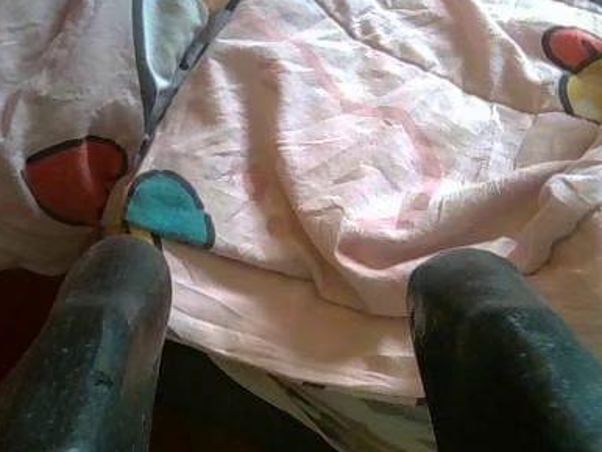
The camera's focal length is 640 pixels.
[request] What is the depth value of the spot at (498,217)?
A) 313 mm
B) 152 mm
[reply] A
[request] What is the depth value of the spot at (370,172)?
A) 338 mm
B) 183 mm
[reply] A
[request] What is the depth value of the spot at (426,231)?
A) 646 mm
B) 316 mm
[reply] B
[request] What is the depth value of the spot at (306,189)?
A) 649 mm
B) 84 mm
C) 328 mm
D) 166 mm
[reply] C
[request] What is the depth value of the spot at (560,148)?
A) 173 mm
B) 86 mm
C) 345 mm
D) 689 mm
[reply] C
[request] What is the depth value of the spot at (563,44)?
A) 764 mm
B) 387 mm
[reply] B
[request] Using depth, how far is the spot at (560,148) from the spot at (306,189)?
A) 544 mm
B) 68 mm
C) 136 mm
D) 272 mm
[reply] C
